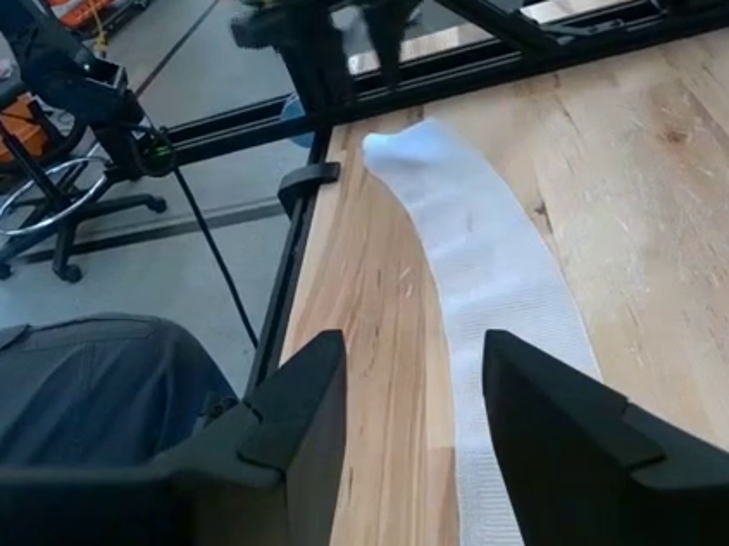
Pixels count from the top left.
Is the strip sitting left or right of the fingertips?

Right

